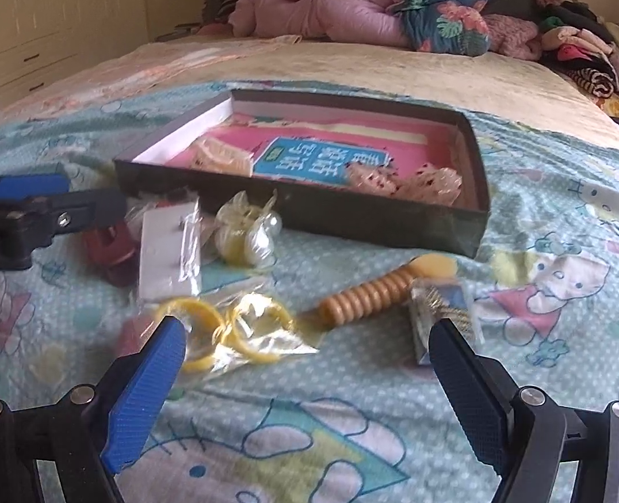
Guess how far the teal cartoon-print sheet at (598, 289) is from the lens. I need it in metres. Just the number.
0.181

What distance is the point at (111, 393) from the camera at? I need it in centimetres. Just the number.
7.4

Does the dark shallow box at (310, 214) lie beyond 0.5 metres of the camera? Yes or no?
no

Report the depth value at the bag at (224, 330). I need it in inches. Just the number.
6.4

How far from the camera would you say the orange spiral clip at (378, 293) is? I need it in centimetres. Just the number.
18.5

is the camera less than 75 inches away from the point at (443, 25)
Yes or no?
yes

